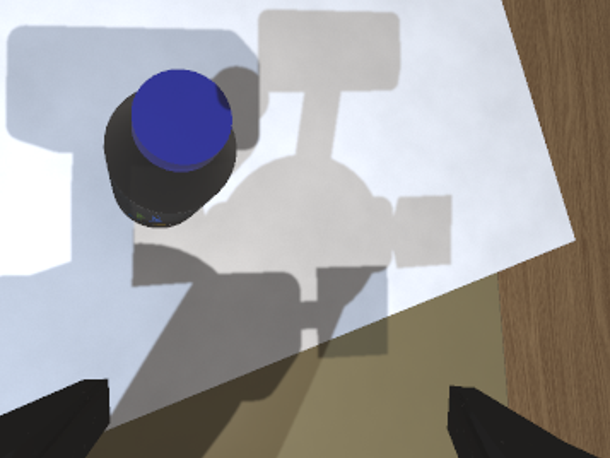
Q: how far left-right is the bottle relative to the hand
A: 3.5 cm to the left.
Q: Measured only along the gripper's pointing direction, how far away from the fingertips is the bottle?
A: 4.2 cm.
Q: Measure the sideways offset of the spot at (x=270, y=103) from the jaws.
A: 2.2 cm to the left.
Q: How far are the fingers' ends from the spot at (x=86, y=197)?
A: 19.9 cm.
